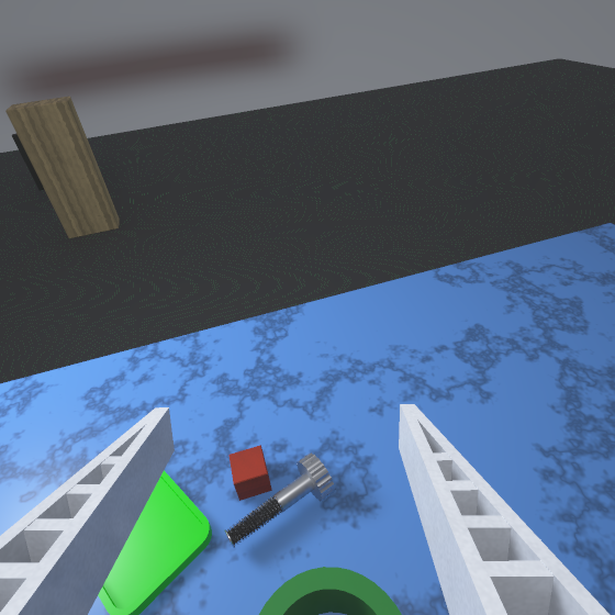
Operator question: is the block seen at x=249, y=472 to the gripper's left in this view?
Yes
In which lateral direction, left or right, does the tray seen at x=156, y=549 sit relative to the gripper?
Left
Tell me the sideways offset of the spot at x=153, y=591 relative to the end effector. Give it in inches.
Left 4.5 in
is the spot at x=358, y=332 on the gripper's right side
Yes
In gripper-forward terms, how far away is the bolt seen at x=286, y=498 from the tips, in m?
0.195 m
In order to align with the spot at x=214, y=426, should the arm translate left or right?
Left
